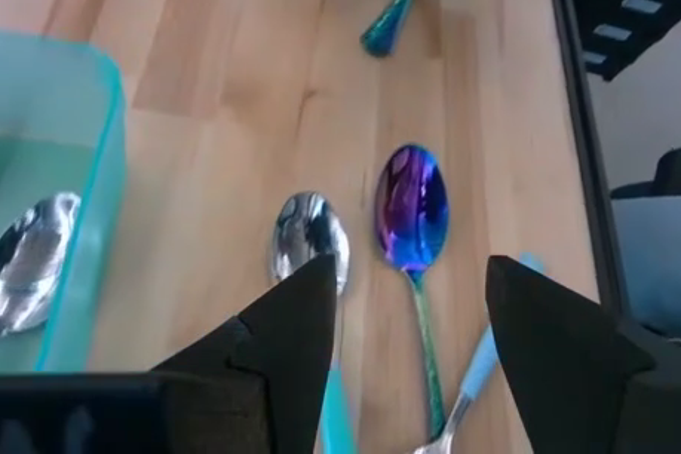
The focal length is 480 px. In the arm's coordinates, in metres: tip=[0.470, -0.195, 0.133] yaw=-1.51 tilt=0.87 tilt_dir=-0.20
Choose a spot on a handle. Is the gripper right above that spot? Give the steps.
Handle: pixel (337, 423)
Where the gripper would land: (308, 360)
Gap right in the picture ≈ 0.012 m
Gap up in the picture ≈ -0.026 m
Picture right, in the arm's axes = (cos(yaw), sin(yaw)) = (cos(-1.51), sin(-1.51)) = (0.061, -0.998)
Picture up, in the arm's axes = (-sin(yaw), cos(yaw)) = (0.998, 0.061)
Move = gap right × picture right + gap up × picture up = 0.012 × (0.061, -0.998) + (-0.026) × (0.998, 0.061) = (-0.025, -0.014) m
Target = tip + move = (0.470, -0.195) + (-0.025, -0.014) = (0.445, -0.209) m
Length of the move = √((-0.025)² + (-0.014)²) = 0.029 m
Lined up (within 0.02 m)? 0.029 ≥ 0.02, so no
